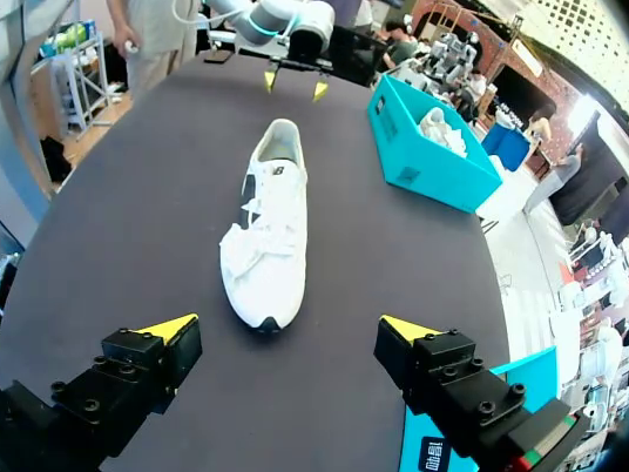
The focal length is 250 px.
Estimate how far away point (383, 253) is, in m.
0.40
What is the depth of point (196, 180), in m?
0.40
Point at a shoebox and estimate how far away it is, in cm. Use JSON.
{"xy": [418, 164], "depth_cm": 45.5}
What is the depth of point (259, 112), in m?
0.55
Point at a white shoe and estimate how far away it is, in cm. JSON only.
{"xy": [264, 245], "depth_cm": 27.2}
